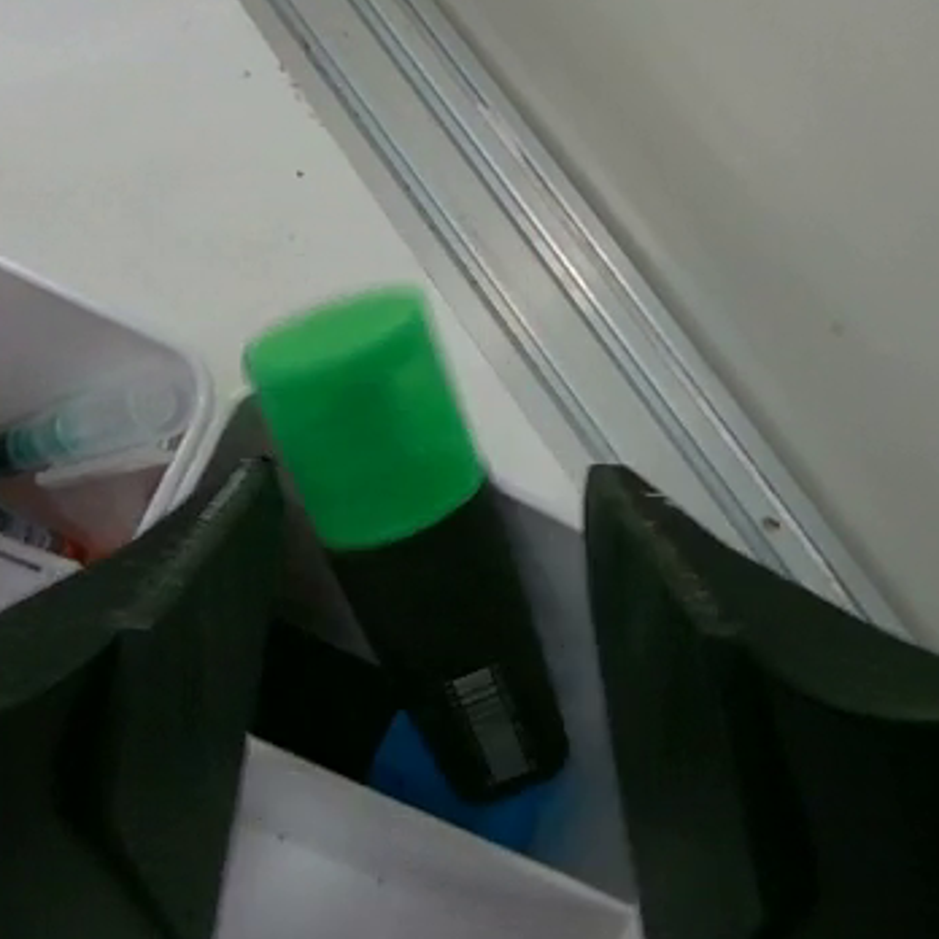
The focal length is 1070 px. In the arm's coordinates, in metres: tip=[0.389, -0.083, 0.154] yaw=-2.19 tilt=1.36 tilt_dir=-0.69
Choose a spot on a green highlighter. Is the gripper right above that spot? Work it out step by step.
Green highlighter: at (360, 403)
Where the gripper would land: (408, 506)
Error right in the image ~ -0.011 m
Error up in the image ~ 0.009 m
Image right, in the arm's axes = (cos(yaw), sin(yaw)) = (cos(-2.19), sin(-2.19)) = (-0.580, -0.814)
Image up, in the arm's axes = (-sin(yaw), cos(yaw)) = (0.814, -0.580)
Move = error right * image right + error up * image up = -0.011 * (-0.580, -0.814) + 0.009 * (0.814, -0.580) = (0.014, 0.004) m
Goal = tip + move = (0.389, -0.083) + (0.014, 0.004) = (0.403, -0.079) m
Distance to move = sqrt(0.014**2 + 0.004**2) = 0.015 m
Lined up (within 0.02 m)? 0.015 < 0.02, so yes
